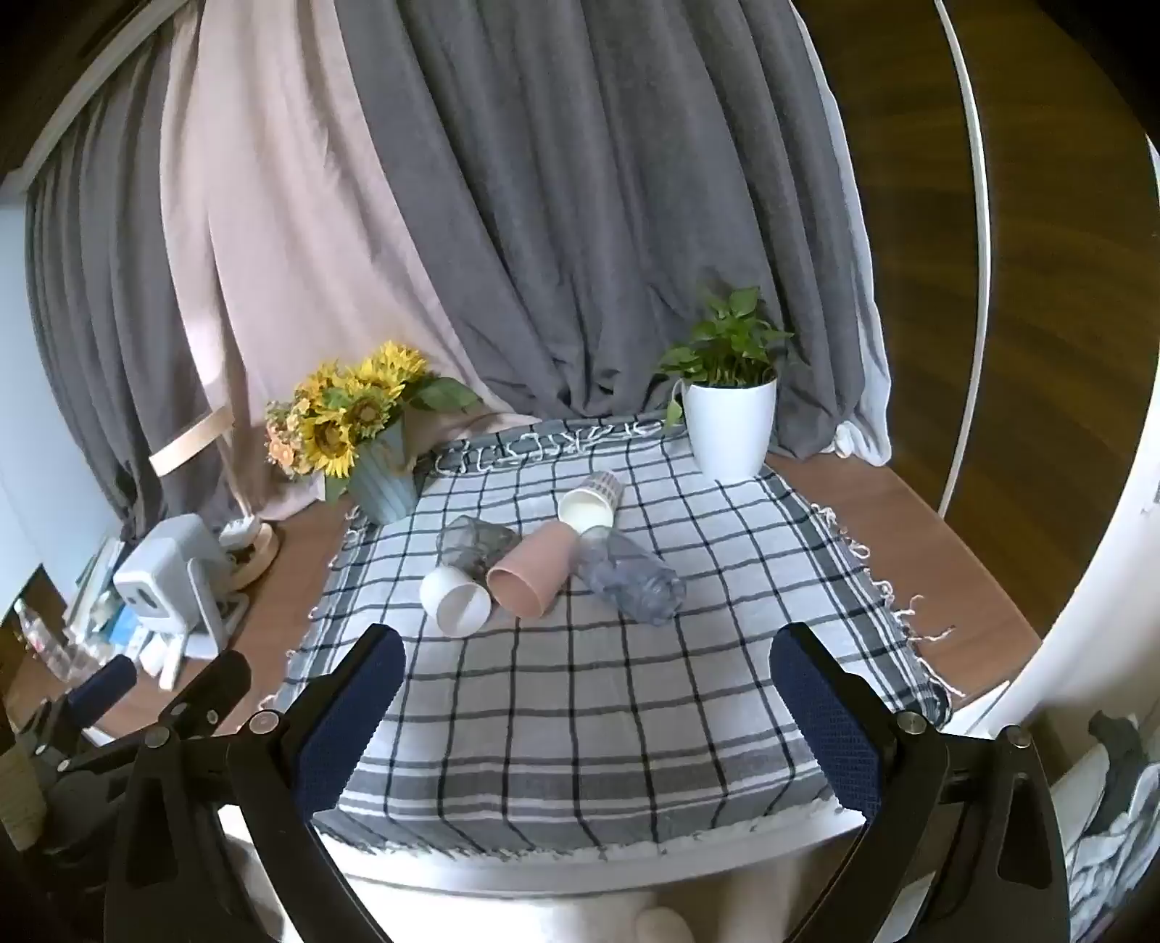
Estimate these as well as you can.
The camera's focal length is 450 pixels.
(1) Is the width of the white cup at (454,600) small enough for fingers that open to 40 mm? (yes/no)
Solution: No.
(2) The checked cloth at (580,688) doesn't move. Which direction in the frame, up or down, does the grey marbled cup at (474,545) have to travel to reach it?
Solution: Down.
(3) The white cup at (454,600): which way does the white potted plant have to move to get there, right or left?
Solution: Left.
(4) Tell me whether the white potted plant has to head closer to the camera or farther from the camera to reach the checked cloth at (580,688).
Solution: Closer.
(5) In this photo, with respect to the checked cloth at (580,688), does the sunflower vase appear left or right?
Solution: Left.
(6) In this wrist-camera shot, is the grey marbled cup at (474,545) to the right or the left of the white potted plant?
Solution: Left.
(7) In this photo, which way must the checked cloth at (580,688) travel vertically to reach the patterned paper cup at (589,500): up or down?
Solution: Up.
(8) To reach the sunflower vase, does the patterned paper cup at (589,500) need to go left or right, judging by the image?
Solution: Left.
